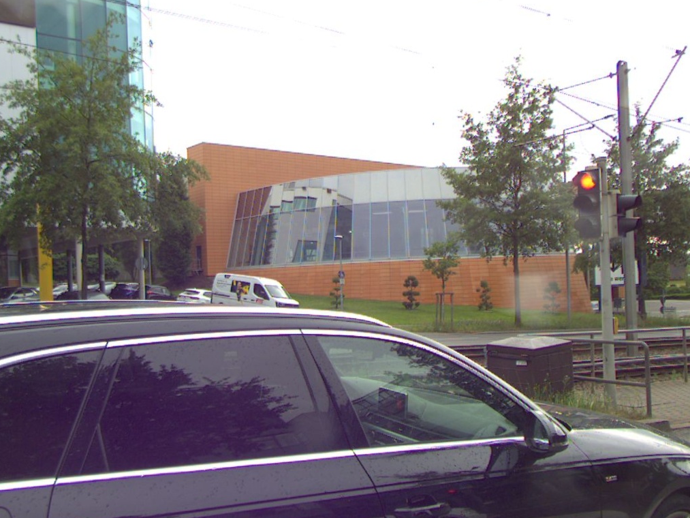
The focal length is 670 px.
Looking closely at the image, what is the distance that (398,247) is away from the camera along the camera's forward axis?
6554 centimetres

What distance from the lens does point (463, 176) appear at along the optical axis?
4159cm

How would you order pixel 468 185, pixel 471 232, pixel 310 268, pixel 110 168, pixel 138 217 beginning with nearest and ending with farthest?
pixel 110 168, pixel 138 217, pixel 471 232, pixel 468 185, pixel 310 268

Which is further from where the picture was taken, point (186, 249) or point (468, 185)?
point (186, 249)

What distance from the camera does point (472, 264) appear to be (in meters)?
54.7

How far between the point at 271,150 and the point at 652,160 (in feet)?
115

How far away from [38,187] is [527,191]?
24311mm

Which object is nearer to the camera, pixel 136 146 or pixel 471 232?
pixel 136 146

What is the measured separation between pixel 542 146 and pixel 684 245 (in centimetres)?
1412

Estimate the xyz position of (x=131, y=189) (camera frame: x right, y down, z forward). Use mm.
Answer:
(-7703, -2393, 23437)

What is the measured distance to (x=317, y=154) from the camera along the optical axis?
237ft

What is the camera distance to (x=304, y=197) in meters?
58.0

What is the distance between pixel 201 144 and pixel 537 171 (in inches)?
1309

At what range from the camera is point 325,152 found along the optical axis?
240 ft

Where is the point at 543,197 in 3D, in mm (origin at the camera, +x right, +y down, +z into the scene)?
(9696, -2884, 35003)

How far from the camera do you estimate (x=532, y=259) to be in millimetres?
56662

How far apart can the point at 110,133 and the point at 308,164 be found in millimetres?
49294

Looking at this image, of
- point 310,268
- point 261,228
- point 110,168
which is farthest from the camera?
point 261,228

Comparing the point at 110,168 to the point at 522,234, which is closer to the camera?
the point at 110,168

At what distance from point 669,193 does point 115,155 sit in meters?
34.7

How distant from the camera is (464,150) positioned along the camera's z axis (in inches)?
1541

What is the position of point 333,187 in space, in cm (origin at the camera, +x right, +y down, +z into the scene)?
(-112, -571, 5691)

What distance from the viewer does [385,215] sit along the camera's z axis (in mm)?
71921
